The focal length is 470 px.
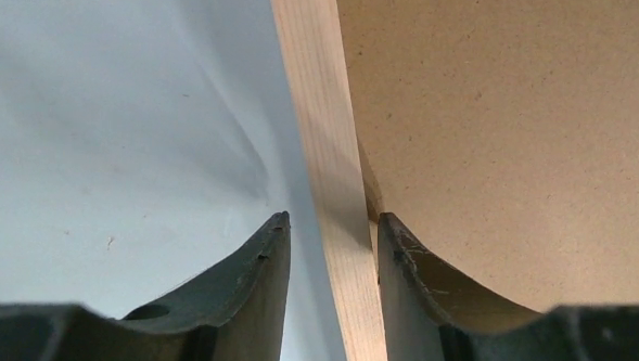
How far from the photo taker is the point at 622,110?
145mm

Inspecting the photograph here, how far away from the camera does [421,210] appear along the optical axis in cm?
15.9

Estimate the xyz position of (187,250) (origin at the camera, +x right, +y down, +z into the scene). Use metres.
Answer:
(-0.046, 0.025, 0.166)

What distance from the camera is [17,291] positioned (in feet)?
0.543

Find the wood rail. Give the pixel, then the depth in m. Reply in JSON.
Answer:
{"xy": [314, 67], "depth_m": 0.130}

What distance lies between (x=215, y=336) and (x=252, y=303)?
24 mm

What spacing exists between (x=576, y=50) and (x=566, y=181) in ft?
0.152

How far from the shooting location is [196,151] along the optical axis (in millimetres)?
147

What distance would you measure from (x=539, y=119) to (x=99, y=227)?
5.79 inches

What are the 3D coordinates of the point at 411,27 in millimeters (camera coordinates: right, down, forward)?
(26, -43, 127)

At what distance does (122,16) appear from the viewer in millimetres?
125

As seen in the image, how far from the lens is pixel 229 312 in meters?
0.074

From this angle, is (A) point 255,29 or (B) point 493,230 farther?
(B) point 493,230

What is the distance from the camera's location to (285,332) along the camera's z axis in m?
0.191

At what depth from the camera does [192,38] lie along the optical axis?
0.129 m

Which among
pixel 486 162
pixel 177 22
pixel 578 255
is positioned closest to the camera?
pixel 177 22

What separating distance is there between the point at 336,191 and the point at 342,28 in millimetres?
52

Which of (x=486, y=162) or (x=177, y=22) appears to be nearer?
(x=177, y=22)
